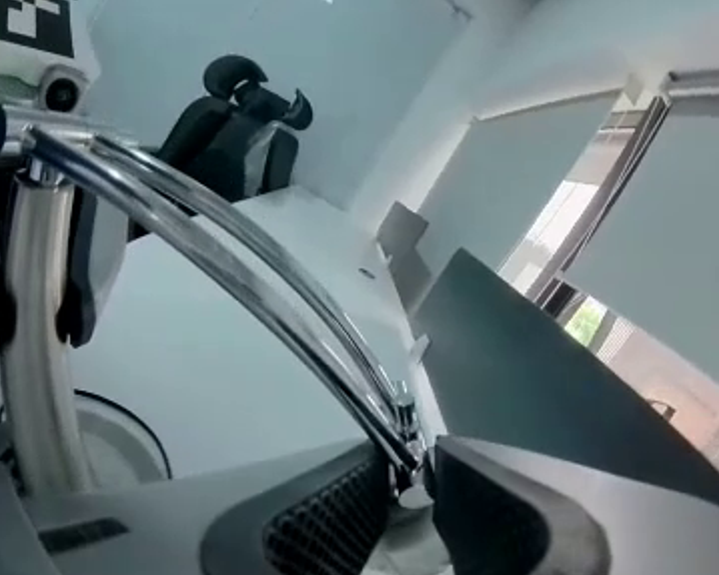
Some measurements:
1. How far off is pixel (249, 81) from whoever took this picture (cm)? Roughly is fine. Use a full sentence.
The camera is separated from pixel (249, 81) by 91 centimeters.
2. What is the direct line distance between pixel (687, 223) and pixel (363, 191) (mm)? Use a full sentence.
Going straight from pixel (687, 223) to pixel (363, 191) covers 1810 millimeters.
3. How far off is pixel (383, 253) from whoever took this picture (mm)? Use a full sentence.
From the lens, pixel (383, 253) is about 1426 millimeters away.
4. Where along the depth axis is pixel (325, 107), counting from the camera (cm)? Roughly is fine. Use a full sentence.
From where the picture was taken, pixel (325, 107) is about 181 centimeters away.
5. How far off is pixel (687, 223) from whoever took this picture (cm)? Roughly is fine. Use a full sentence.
From the lens, pixel (687, 223) is about 38 centimeters away.
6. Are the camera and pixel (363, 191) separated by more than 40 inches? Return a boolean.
True
